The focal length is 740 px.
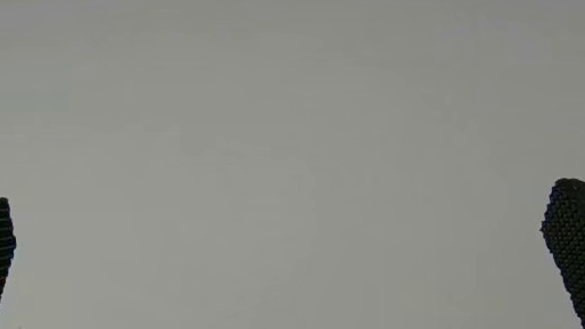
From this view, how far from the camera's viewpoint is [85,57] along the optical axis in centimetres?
48.4

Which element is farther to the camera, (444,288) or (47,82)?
(47,82)

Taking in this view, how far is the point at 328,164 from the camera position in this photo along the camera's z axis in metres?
0.399

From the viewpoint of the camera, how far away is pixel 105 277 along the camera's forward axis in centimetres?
32.1

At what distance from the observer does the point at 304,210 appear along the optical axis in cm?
36.7

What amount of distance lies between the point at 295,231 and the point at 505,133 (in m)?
0.151

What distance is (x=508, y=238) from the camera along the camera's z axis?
359 mm

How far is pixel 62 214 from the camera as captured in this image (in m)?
0.353

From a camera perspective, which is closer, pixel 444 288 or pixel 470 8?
pixel 444 288

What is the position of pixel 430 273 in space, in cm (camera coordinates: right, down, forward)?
(6.1, 5.0, 33.6)

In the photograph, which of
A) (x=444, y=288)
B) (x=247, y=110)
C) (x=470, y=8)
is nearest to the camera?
(x=444, y=288)

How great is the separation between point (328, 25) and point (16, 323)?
12.72 inches

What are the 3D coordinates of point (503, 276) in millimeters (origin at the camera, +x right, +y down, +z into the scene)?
(94, 51, 338)

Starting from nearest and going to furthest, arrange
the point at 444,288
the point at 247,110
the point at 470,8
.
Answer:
1. the point at 444,288
2. the point at 247,110
3. the point at 470,8

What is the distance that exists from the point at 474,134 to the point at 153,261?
20.3 centimetres

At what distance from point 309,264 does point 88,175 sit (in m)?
0.128

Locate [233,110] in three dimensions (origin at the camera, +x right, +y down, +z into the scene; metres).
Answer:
(-0.035, -0.031, 0.440)

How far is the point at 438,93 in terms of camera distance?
46.9cm

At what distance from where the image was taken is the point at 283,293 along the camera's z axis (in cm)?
32.0

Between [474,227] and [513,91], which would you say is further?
[513,91]

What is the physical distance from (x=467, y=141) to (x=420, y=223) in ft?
0.266

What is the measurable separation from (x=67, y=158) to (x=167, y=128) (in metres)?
0.060

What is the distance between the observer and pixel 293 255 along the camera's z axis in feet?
1.116
